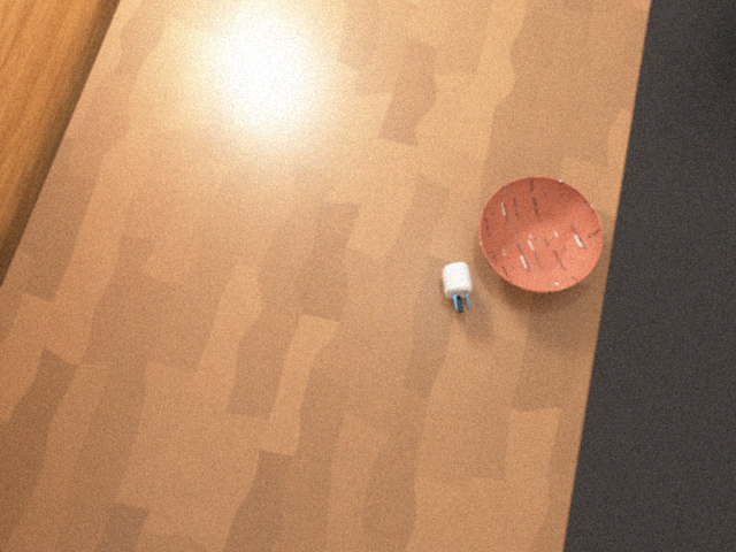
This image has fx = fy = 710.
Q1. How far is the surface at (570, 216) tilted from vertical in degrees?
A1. Approximately 50°

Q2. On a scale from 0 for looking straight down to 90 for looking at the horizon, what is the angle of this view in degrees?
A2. Approximately 17°

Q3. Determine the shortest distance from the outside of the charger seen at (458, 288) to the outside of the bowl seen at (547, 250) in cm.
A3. Approximately 2 centimetres

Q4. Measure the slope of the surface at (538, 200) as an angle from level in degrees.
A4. Approximately 38°

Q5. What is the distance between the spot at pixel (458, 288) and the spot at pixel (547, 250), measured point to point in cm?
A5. Approximately 12 centimetres

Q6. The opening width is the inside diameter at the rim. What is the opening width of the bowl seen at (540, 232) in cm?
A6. Approximately 13 centimetres

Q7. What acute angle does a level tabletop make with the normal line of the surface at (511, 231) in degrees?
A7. Approximately 89°

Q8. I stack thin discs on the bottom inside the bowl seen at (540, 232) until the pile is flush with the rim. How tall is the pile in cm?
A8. Approximately 3 centimetres

